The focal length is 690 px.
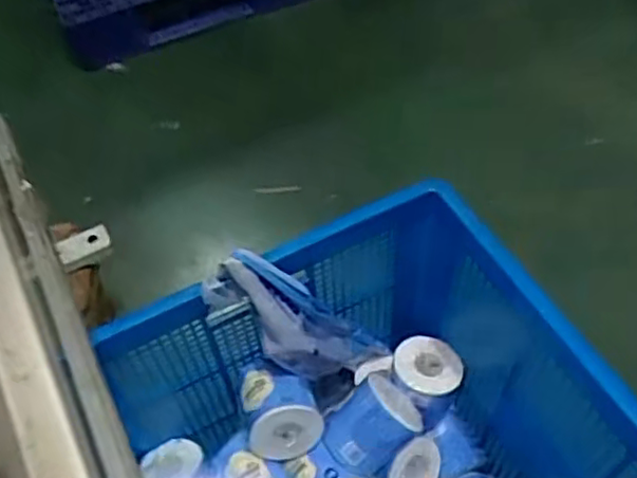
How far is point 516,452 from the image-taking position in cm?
102.8

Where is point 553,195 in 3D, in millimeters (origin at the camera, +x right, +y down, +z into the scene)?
(530, -99, 1575)

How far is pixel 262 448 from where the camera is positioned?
0.95 m

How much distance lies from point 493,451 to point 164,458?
1.667ft

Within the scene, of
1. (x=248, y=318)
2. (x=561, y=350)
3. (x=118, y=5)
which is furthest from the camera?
(x=118, y=5)

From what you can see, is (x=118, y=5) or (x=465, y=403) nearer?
(x=465, y=403)

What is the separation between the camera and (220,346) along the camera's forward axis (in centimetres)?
93.1

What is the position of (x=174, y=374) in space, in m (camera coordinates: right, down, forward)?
(-0.196, 0.185, 0.932)

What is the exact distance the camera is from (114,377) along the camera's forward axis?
864mm

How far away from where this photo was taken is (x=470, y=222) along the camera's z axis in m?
0.86

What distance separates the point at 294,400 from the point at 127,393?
22.5cm

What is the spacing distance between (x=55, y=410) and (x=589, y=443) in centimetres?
62.4

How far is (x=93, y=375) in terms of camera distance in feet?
1.77

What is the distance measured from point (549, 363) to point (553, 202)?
787mm

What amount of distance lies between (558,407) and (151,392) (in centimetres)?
53.2

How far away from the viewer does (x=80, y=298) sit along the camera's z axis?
113.2cm

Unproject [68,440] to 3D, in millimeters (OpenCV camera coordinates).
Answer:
(-171, 137, 464)

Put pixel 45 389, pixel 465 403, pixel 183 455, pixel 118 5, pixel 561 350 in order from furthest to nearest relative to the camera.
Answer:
1. pixel 118 5
2. pixel 465 403
3. pixel 183 455
4. pixel 561 350
5. pixel 45 389

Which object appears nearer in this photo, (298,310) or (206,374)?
(298,310)

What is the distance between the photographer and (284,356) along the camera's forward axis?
914 mm

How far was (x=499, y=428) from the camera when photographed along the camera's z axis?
105.6cm

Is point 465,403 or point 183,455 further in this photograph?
point 465,403

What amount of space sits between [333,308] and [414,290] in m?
0.14
